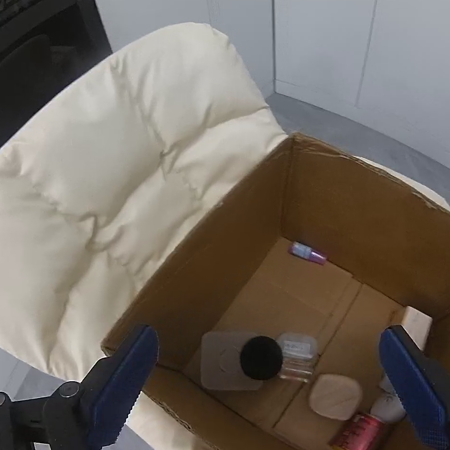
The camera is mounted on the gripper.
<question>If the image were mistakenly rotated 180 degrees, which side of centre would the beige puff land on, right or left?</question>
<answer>Left</answer>
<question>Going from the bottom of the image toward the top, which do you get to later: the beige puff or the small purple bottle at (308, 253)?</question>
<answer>The small purple bottle</answer>
